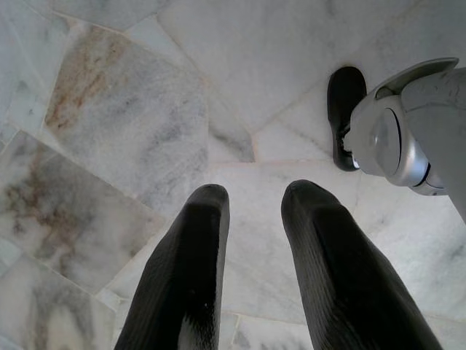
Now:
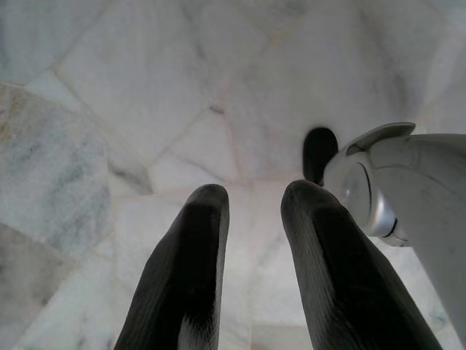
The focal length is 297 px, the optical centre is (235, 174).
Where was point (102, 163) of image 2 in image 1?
[202, 125]
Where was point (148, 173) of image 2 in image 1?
[252, 141]
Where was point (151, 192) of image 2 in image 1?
[252, 160]
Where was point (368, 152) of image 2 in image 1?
moved
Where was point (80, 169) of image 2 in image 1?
[178, 129]
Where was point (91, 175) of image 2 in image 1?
[189, 136]
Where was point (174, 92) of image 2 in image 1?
[293, 54]
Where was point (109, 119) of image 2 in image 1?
[215, 77]
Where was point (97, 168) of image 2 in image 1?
[197, 129]
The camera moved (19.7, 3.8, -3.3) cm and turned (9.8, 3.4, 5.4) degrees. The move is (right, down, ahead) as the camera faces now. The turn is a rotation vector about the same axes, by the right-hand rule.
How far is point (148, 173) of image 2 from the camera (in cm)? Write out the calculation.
Same point in image 1: (252, 141)
Lens distortion: small
Corrected for the turn = (252, 141) rotated by (-9.8, -3.4, -5.4) degrees = (234, 191)
Disparity in x = 234 - 148 = 86 px
Pixels from centre = 234 - 235 = -1 px
Depth = (focal length · move right - pixels from centre · move ahead) / disparity = (297 · 19.7 - (-1) · (-3.3)) / 86 = (5850.9 - 3.3) / 86 = 5847.6 / 86 = 68.0 cm
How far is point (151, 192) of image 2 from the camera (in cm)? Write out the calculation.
Same point in image 1: (252, 160)
Lens distortion: small
Corrected for the turn = (252, 160) rotated by (-9.8, -3.4, -5.4) degrees = (235, 210)
Disparity in x = 235 - 151 = 84 px
Pixels from centre = 235 - 235 = 0 px
Depth = (focal length · move right - pixels from centre · move ahead) / disparity = (297 · 19.7 - 0 · (-3.3)) / 84 = (5850.9 - 0) / 84 = 5850.9 / 84 = 69.7 cm
